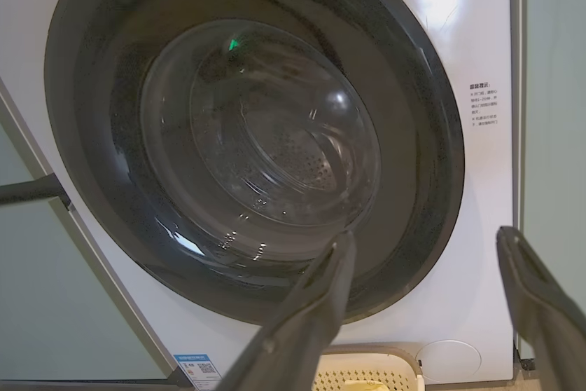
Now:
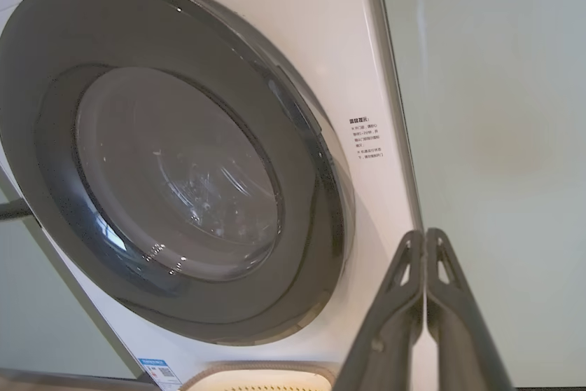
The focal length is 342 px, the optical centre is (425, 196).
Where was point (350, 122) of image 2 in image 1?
[470, 87]
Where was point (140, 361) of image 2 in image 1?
[174, 358]
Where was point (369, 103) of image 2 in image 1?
[492, 66]
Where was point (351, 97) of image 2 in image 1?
[475, 60]
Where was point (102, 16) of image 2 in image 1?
out of view
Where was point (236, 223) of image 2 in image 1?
[315, 198]
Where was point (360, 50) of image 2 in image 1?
[494, 10]
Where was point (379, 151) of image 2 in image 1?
[494, 118]
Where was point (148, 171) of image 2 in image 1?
[218, 142]
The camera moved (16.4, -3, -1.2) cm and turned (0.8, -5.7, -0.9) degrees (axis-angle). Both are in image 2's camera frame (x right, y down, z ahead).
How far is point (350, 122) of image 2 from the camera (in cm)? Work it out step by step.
In image 1: (470, 87)
Lens distortion: small
With the camera's turn undone = (470, 87) rotated by (-0.8, 5.7, 0.9) degrees = (507, 91)
Parallax in x = 507 - 350 = 157 px
Pixels from centre = 507 - 425 = 82 px
Depth = (focal length * move right - pixels from centre * move ahead) / parallax = (342 * 16.4 - 82 * (-1.2)) / 157 = (5608.8 - (-98.4)) / 157 = 5707.2 / 157 = 36.4 cm
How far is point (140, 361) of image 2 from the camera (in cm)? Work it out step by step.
In image 1: (174, 358)
Lens distortion: too large to triangulate
Depth by eye ≈ 63.7 cm
